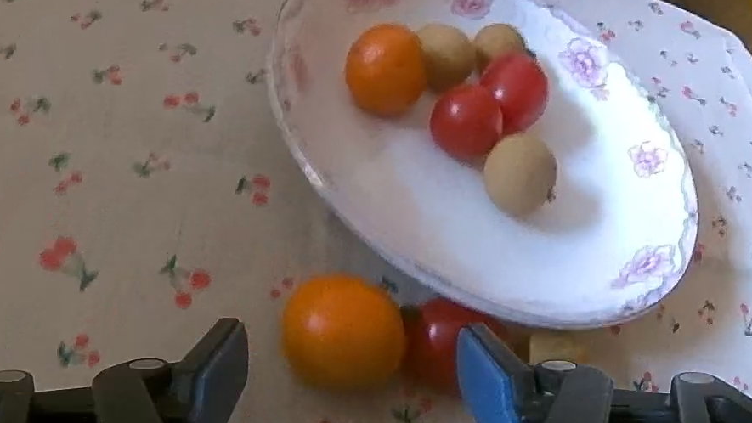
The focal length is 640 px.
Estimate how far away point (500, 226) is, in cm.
23.4
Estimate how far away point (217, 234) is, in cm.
20.0
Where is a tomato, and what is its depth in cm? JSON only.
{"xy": [438, 344], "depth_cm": 18.0}
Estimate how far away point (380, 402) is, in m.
0.186
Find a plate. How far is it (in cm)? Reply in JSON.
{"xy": [580, 262], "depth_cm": 23.2}
